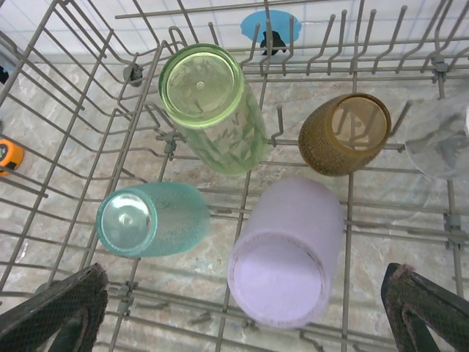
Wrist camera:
Q1. Can you estimate how wide the pale green cup near (x=212, y=103) actually is (cm)? Number only.
A1. 6.1

Q2. How wide is the teal cup near (x=150, y=218) where the fingers would close on it (cm)? Number only.
A2. 6.1

Q3. I'm about to grab the amber cup near (x=344, y=132). How wide is it (cm)? Number only.
A3. 6.2

Q4. Which is at a greater distance from the camera, the teal cup near (x=150, y=218) or the lilac cup near (x=286, y=253)?
A4. teal cup

Q5. please estimate depth for the pale green cup near (x=212, y=103)
(Unit: cm) Number only.
A5. 19.5

